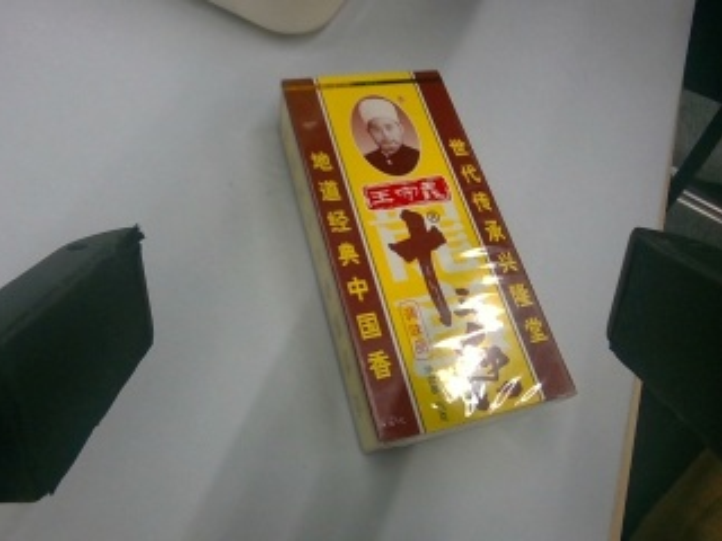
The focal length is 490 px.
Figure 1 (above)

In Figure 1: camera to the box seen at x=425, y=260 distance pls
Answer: 0.142 m.
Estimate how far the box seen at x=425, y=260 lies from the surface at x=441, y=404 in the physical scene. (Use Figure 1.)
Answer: 0.041 m.
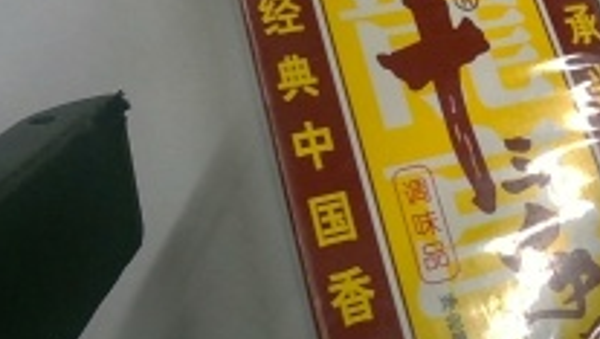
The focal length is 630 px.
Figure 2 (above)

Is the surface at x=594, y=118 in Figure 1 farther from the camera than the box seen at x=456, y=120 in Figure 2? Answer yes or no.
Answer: Yes.
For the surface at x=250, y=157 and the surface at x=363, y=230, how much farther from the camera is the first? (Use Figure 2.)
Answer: 0.027 m.
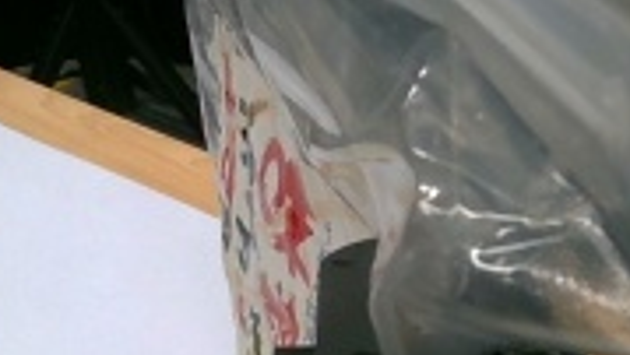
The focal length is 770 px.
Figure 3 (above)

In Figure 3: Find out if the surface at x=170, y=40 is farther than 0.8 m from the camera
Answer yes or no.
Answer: Yes.
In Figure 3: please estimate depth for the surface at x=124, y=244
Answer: 0.507 m.
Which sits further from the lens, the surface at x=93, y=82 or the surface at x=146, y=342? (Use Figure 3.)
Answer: The surface at x=93, y=82.
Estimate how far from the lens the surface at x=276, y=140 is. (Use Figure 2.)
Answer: 0.090 m.
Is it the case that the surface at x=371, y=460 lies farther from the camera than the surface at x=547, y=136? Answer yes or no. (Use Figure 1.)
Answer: No.
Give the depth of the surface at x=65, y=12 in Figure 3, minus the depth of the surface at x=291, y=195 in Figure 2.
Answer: 1.578 m.
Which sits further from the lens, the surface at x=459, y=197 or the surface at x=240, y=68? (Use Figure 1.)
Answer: The surface at x=240, y=68.
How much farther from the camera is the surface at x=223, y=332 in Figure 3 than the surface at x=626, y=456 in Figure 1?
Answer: 0.289 m.
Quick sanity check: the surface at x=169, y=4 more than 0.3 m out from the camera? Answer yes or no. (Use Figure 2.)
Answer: No.
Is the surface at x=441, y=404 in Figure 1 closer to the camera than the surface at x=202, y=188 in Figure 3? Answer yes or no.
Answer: Yes.
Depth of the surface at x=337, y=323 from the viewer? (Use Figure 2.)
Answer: 0.083 m.
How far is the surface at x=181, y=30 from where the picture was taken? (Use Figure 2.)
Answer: 0.121 m.
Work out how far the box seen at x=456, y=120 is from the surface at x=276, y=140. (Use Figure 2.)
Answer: 0.026 m.
